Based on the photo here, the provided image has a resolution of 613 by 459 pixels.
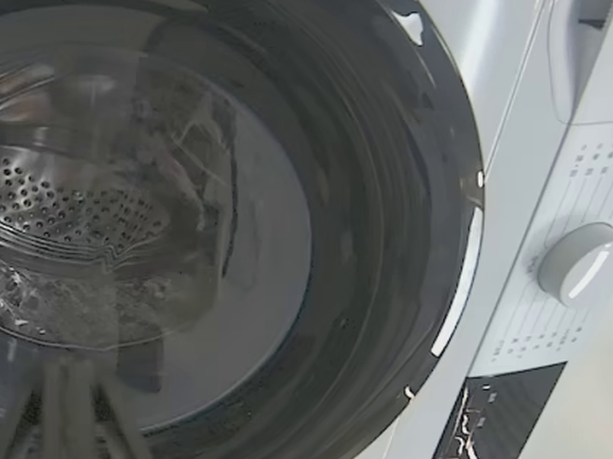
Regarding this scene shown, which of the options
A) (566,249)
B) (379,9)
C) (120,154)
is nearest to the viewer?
(379,9)

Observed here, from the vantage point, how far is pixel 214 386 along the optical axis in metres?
0.52

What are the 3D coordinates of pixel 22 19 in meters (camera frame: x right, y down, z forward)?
(-0.149, -0.115, 0.363)

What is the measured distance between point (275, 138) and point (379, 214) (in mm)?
76

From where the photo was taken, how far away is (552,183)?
509 mm

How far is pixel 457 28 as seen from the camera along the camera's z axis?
43.8cm

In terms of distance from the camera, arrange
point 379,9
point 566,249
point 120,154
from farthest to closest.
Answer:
point 566,249, point 120,154, point 379,9

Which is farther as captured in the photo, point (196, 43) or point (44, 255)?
point (44, 255)

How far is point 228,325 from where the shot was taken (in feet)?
1.69

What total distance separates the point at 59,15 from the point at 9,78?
2.20 inches

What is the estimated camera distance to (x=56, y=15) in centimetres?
36.5

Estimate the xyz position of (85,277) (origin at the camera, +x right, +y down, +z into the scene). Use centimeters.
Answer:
(-15.7, 3.4, 50.0)

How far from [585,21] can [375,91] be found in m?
0.13

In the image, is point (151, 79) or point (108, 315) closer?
point (151, 79)

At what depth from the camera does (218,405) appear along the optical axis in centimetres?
52.3

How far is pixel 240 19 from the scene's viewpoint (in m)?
0.38

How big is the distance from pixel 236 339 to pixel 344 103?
7.55 inches

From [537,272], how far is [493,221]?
0.06 meters

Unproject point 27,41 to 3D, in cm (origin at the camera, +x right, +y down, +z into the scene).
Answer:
(-15.1, -10.7, 37.5)

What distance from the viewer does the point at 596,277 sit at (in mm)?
532

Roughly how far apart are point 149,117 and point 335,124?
11.0 centimetres

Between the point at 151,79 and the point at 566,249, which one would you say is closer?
the point at 151,79

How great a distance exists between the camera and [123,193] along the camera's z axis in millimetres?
473
